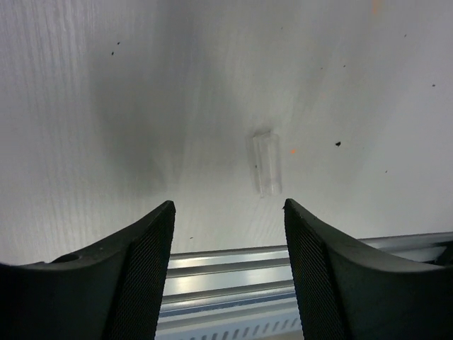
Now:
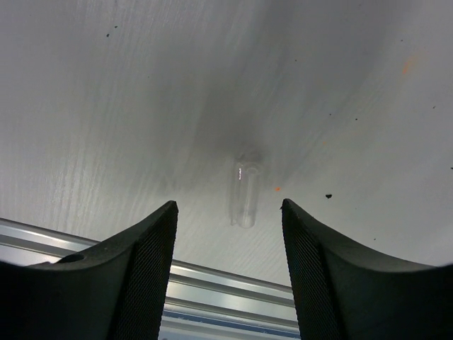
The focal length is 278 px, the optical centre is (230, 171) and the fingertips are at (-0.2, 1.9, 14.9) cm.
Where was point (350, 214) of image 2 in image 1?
[359, 155]
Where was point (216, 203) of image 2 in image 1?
[239, 181]
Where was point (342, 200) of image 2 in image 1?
[351, 144]
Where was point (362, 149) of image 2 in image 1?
[355, 92]
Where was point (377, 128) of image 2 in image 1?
[363, 69]
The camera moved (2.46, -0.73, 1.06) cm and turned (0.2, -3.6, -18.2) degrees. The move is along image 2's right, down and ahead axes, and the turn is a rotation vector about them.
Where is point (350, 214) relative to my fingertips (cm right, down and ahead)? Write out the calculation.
In image 1: (359, 155)
Lens distortion: small
With the camera's turn undone = (359, 155) rotated by (-0.2, 3.6, 18.2) degrees = (379, 201)
Shift in x = 379 - 350 = 29 px
Pixels from centre = 379 - 230 = 149 px
Depth = (focal length * move right - pixels from centre * move ahead) / shift = (278 * 2.46 - 149 * 1.06) / 29 = (683.88 - 157.94) / 29 = 525.94 / 29 = 18.1 cm
Right of the camera = (x - centre x) * depth / focal length = (350 - 230) * 18.1 / 278 = 7.8 cm
Down from the camera = (y - centre y) * depth / focal length = (214 - 171) * 18.1 / 278 = 2.8 cm
Offset = (right, down, depth) - fingertips = (7.8, 2.8, 18.1) - (-0.2, 1.9, 14.9) = (8.0, 0.9, 3.2) cm
Between the fingers? no
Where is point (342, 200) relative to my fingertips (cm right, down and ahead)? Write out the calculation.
In image 1: (351, 144)
Lens distortion: small
With the camera's turn undone = (351, 144) rotated by (-0.2, 3.6, 18.2) degrees = (374, 187)
Shift in x = 374 - 342 = 32 px
Pixels from centre = 374 - 230 = 144 px
Depth = (focal length * move right - pixels from centre * move ahead) / shift = (278 * 2.46 - 144 * 1.06) / 32 = (683.88 - 152.64) / 32 = 531.24 / 32 = 16.6 cm
Right of the camera = (x - centre x) * depth / focal length = (342 - 230) * 16.6 / 278 = 6.7 cm
Down from the camera = (y - centre y) * depth / focal length = (200 - 171) * 16.6 / 278 = 1.7 cm
Offset = (right, down, depth) - fingertips = (6.7, 1.7, 16.6) - (-0.2, 1.9, 14.9) = (6.9, -0.2, 1.7) cm
Between the fingers? no
